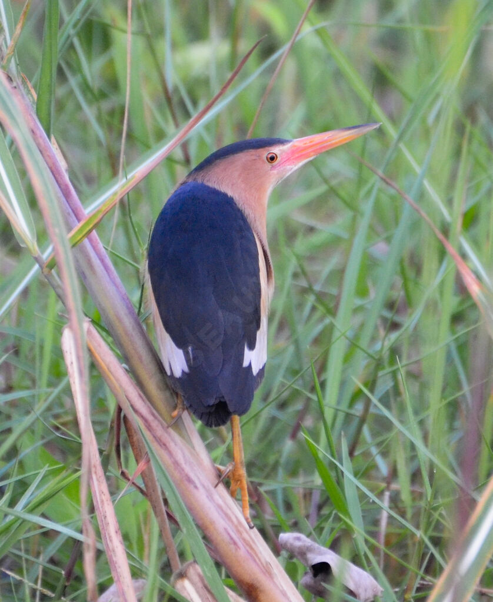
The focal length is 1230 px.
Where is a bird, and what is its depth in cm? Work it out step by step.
Pixel: (222, 277)
Edges: (246, 141), (246, 521)
Span in pixels = 521 - 141 = 380 px
Physical span: about 20.0 cm
Depth = focal length * physical span / span in pixels = 1230 * 20.0 / 380 = 64.7 cm
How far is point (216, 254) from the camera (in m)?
0.653
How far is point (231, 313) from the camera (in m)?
0.629
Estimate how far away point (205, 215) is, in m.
0.683
